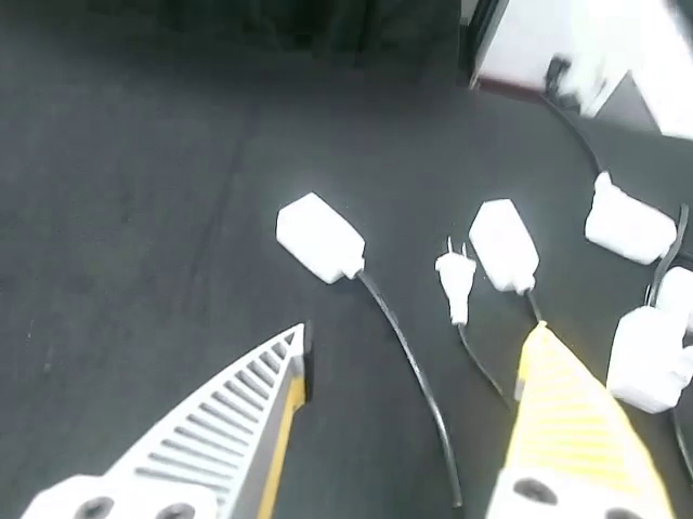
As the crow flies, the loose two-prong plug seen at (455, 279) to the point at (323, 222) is 9 centimetres.
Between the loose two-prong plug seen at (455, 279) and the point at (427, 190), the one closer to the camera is the loose two-prong plug seen at (455, 279).
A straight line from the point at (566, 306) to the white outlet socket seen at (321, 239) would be 16 centimetres long.
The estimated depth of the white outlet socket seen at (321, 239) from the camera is 28 centimetres.
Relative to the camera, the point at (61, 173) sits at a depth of 30 centimetres.
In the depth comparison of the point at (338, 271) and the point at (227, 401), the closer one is the point at (227, 401).
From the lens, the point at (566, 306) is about 31 centimetres away.
